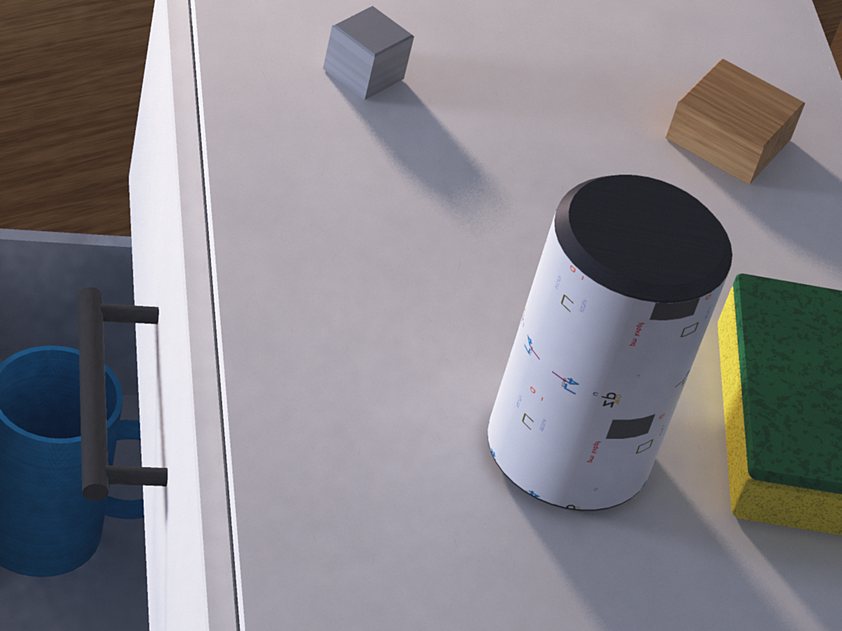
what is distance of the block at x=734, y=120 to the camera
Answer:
42.7 inches
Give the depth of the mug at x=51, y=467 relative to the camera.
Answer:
46.5 inches
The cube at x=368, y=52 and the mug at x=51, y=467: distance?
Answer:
10.8 inches
